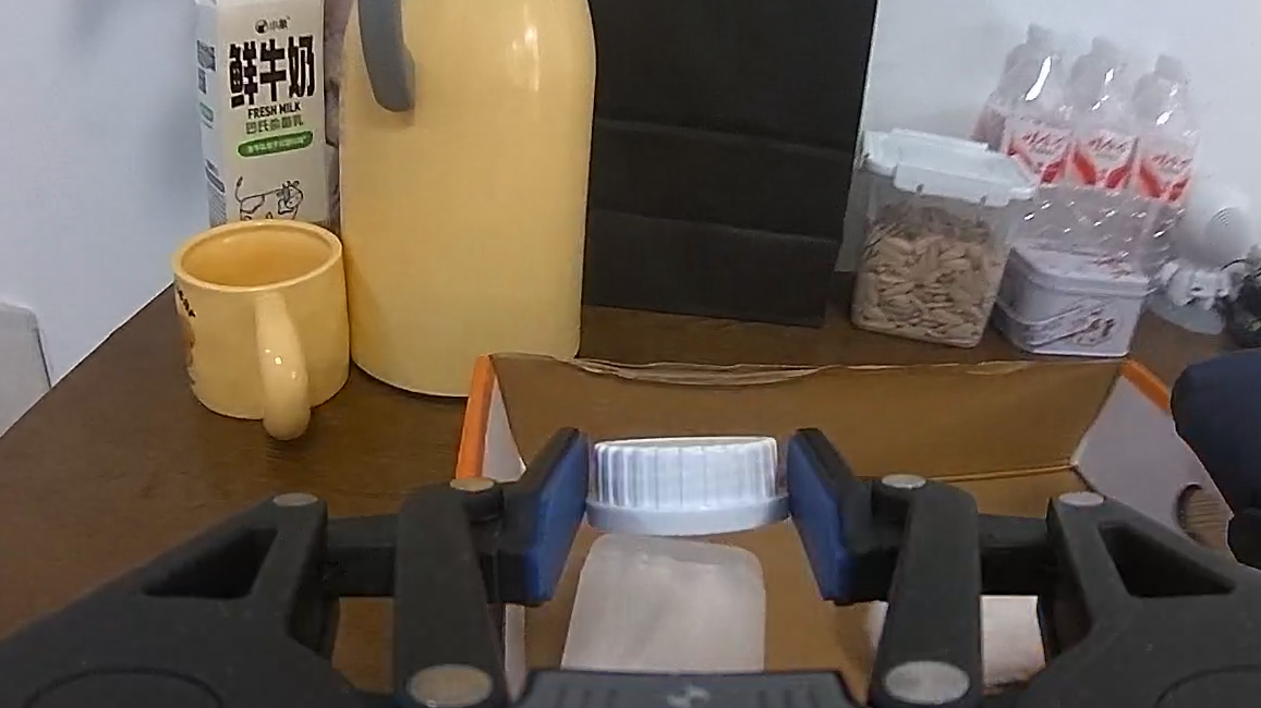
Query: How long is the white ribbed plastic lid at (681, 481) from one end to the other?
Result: I'd guess 3.2 cm.
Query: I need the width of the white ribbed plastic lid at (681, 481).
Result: Around 1.6 cm across.
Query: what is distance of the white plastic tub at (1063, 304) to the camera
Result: About 54.3 cm.
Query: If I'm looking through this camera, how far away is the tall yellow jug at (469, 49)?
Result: It's 36.4 cm away.
